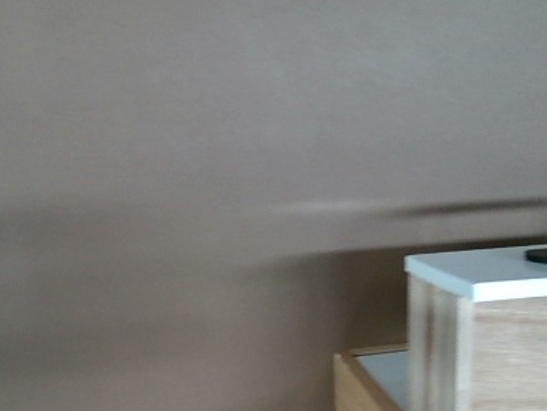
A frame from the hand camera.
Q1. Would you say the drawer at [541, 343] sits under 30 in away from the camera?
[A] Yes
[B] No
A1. [A]

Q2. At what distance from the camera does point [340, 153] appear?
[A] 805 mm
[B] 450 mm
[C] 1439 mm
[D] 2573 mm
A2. [B]

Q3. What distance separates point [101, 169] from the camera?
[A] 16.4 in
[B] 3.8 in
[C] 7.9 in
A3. [A]

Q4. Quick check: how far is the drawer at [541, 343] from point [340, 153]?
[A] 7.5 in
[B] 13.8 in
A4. [A]

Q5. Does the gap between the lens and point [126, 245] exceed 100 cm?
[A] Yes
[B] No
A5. [B]

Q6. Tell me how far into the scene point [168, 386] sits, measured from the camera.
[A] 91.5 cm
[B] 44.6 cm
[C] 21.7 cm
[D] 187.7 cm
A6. [B]

